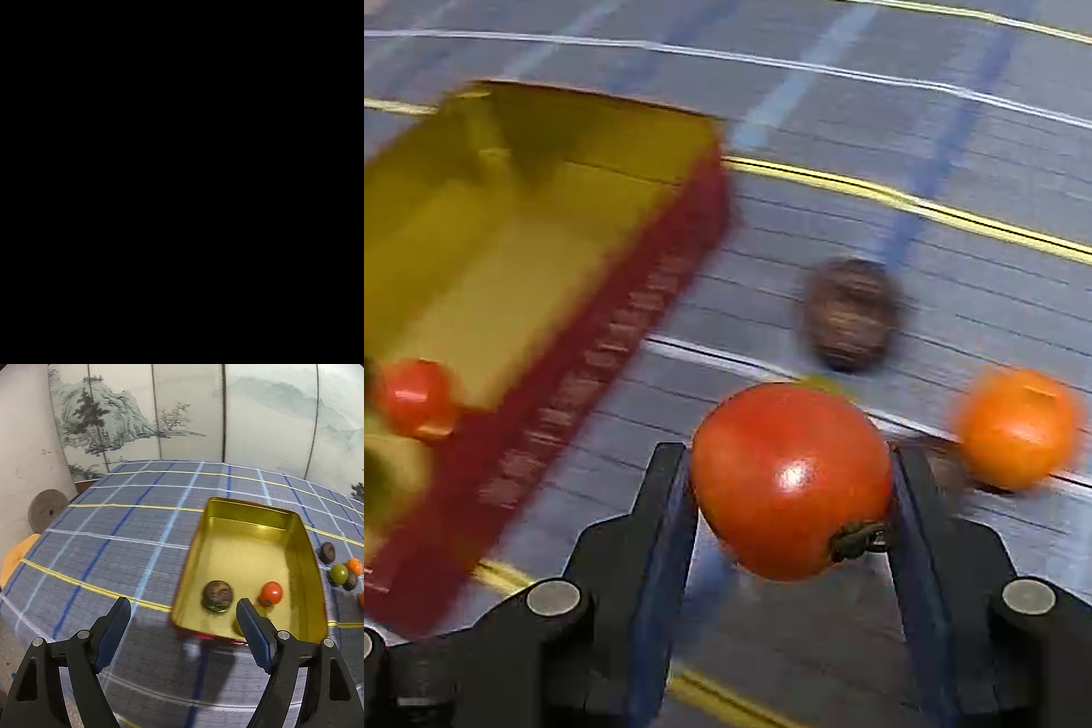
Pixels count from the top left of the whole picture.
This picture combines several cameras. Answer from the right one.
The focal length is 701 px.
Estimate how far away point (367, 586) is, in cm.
16.4
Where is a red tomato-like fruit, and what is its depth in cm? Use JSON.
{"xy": [792, 480], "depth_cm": 9.9}
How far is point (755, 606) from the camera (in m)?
0.195
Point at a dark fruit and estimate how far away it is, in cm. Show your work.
Pixel: (851, 314)
Endpoints: (852, 259), (852, 372)
Size in the image = 372 − 259 = 113 px
Actual size ≈ 4.1 cm
Distance from the camera = focal length × actual size ÷ size in the image = 701 × 4.1 ÷ 113 = 25.4 cm
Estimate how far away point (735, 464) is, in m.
0.102
